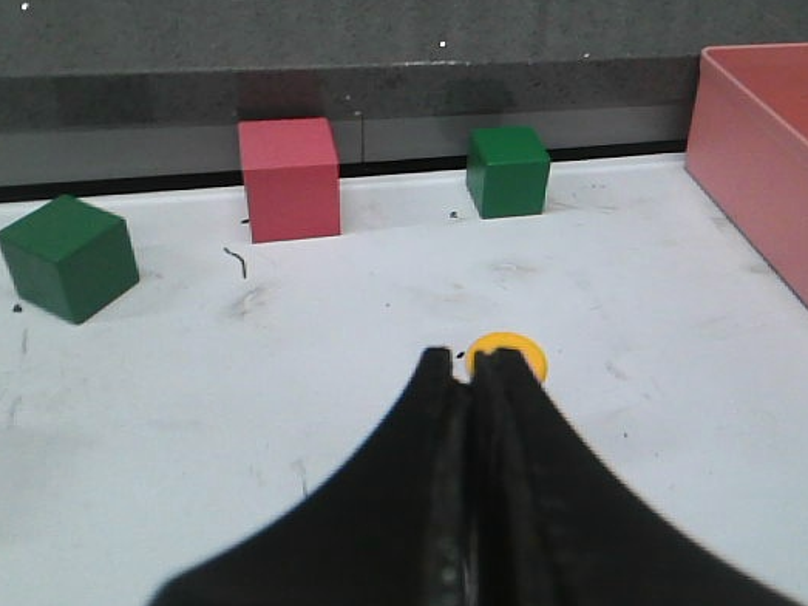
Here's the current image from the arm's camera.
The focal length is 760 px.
Trimming the image upward from its lower edge, which of the pink cube at column 288, row 155 or the green cube at column 68, row 255 is the last to be trimmed off?
the pink cube

If a robot told to pick up whichever of the green cube at column 68, row 255 or the pink cube at column 288, row 155 is on the right grabbed the wrong one, which did it grab?
the green cube

Sweeping your eyes across this photo in one direction, from which side, right or left, should you start so that the green cube at column 68, row 255 is seen before the pink cube at column 288, row 155?
left

